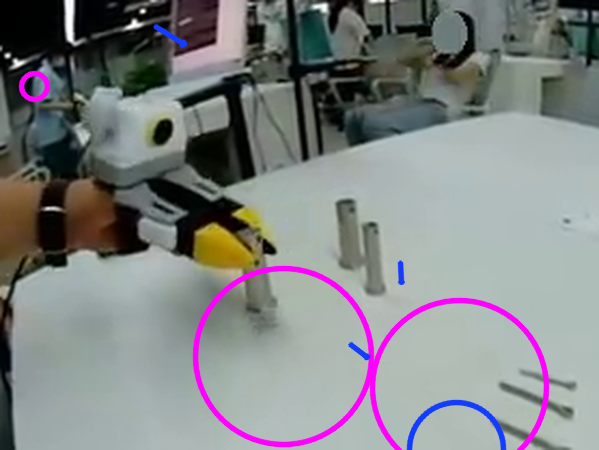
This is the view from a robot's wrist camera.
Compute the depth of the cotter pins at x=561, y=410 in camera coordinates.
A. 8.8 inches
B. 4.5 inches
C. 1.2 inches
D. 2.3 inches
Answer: A.
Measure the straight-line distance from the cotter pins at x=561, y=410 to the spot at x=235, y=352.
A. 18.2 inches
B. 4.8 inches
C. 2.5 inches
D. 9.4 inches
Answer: D.
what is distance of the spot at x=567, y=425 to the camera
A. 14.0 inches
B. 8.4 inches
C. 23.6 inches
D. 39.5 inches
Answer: B.
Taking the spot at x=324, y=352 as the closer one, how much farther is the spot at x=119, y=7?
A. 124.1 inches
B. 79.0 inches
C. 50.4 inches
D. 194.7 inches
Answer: D.
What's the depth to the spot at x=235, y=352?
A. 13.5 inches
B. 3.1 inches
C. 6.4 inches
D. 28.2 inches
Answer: A.
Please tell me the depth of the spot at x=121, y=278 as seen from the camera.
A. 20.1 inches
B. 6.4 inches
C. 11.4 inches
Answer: A.
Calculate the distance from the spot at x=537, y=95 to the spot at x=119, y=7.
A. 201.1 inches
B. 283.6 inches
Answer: A.
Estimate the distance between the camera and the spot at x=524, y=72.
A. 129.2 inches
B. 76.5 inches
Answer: A.
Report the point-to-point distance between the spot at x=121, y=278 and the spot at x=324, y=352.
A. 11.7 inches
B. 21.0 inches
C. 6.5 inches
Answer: A.
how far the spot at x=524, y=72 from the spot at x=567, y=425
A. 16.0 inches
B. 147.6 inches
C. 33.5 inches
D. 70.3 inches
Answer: B.
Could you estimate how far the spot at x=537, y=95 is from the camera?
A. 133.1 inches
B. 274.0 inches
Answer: A.
